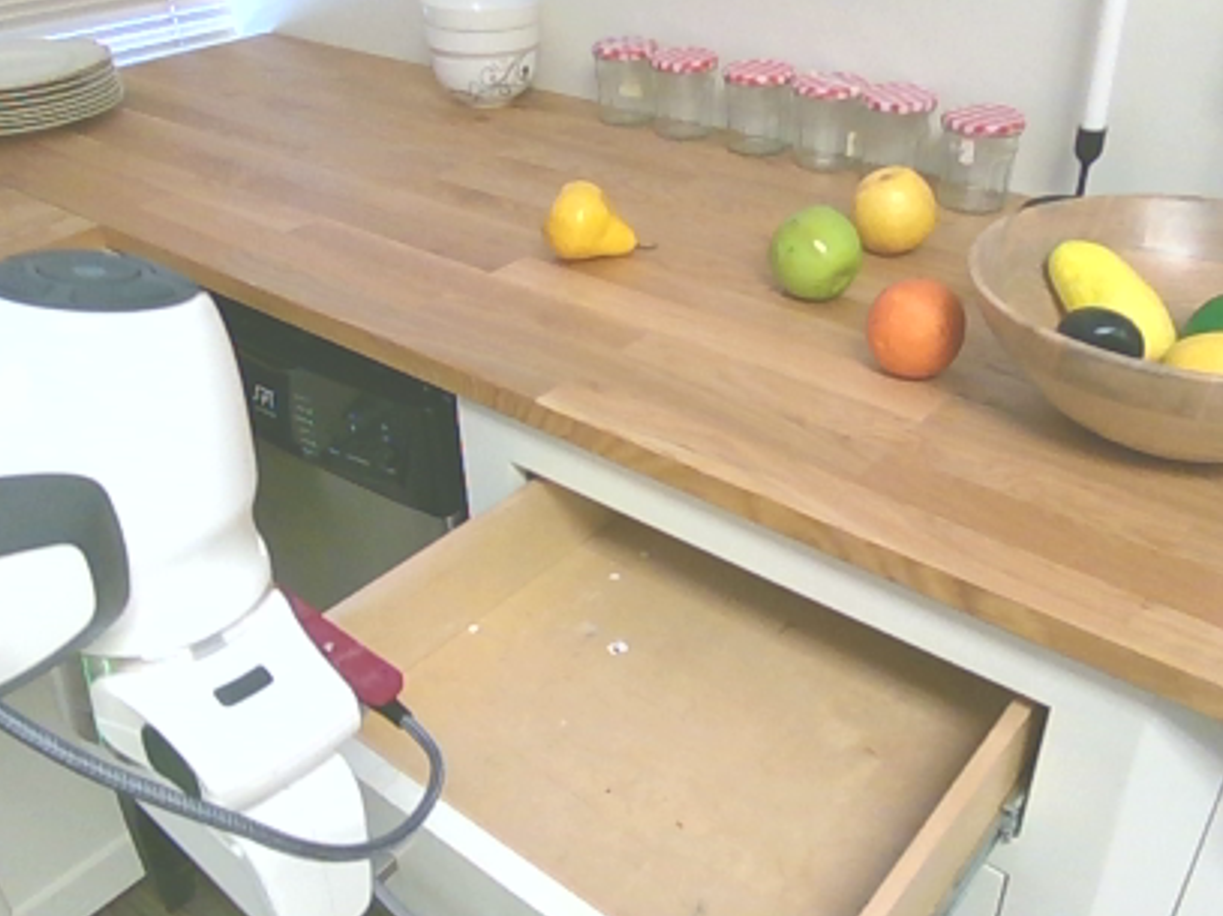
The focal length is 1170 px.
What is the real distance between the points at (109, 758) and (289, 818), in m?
0.142
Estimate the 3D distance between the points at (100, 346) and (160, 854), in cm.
30.2
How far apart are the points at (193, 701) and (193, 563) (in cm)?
5.0
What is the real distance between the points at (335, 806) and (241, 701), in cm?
5.3
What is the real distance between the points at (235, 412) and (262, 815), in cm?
14.3
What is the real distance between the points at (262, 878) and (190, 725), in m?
0.061
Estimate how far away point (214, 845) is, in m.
0.453
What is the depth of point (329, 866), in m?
0.432
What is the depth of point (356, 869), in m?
0.444
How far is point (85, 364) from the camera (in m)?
0.358
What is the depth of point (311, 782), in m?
0.428
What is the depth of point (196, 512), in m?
0.398
